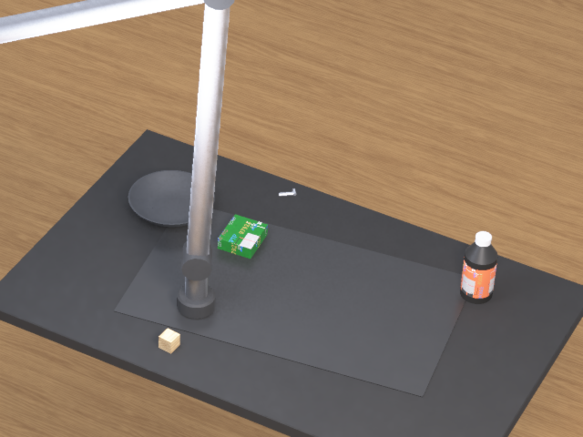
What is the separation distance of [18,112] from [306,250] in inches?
79.31

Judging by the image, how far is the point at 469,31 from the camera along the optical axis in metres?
6.418

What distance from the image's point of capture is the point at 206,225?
390.4 centimetres

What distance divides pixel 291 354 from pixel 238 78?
2.314 metres

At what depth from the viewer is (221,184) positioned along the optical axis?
14.265ft

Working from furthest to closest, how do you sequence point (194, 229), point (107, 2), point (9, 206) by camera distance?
point (9, 206)
point (194, 229)
point (107, 2)

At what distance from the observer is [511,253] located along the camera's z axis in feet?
18.485

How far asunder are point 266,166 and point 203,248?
194.7cm

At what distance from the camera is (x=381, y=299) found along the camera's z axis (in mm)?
4097

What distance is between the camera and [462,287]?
409.9 cm

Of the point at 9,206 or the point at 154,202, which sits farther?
the point at 9,206

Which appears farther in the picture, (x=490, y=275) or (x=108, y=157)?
(x=108, y=157)

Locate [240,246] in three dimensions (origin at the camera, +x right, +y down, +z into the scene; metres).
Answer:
(-0.100, 0.054, 4.161)

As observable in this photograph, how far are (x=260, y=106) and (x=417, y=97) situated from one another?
0.457 meters

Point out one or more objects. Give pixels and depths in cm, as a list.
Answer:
- bowl (162, 198): 429.7 cm
- box (242, 236): 418.0 cm

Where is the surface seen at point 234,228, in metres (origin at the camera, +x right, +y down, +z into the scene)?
(-0.112, 0.021, 4.196)

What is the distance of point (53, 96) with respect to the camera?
6.078 metres

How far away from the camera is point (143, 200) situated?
14.036 ft
